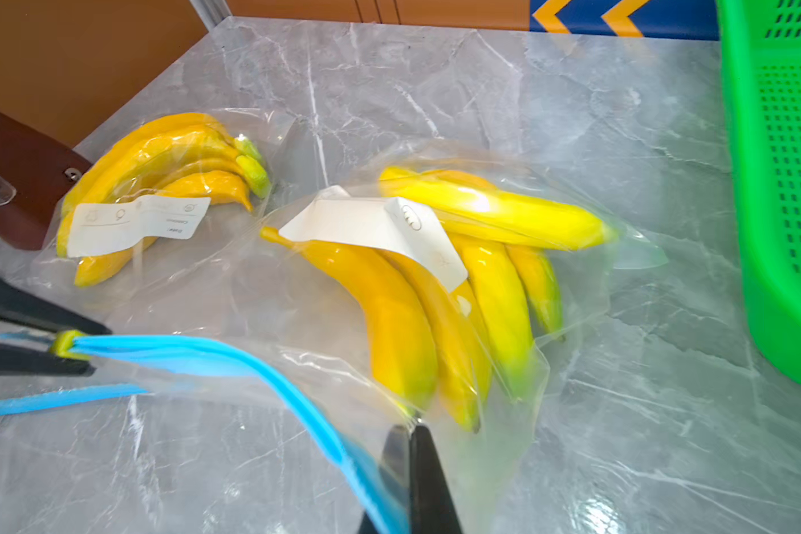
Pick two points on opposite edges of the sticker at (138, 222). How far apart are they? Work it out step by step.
Actual size ≈ 13.6 cm
Edge pixels: (70, 232), (204, 214)
Apparent size = √((204 − 70)² + (232 − 214)²) = 135 px
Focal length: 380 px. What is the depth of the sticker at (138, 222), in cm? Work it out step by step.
Depth = focal length × actual size ÷ apparent size = 380 × 13.6 ÷ 135 = 38.3 cm
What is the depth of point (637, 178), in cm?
32.7
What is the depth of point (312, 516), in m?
0.241
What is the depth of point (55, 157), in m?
0.459
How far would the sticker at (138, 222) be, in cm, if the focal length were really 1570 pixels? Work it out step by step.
Depth = focal length × actual size ÷ apparent size = 1570 × 13.6 ÷ 135 = 158.2 cm
